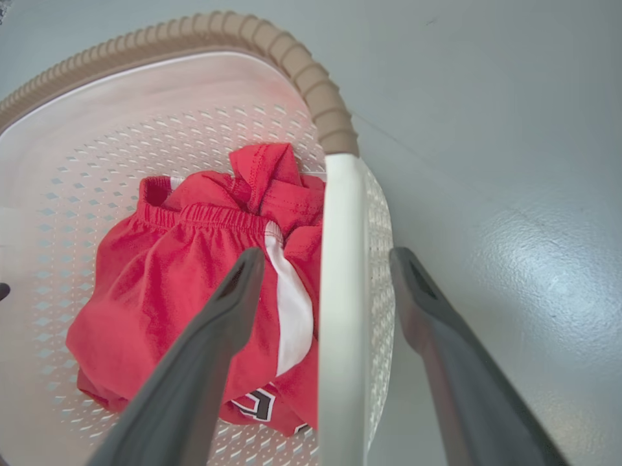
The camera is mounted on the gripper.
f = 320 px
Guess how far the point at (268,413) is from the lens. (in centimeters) about 19.6 cm
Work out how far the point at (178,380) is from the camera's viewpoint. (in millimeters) about 62 mm
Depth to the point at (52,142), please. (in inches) about 8.4 in
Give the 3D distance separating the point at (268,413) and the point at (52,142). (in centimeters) about 23.1 cm
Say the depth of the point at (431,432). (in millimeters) about 193 mm
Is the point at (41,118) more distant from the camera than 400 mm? no
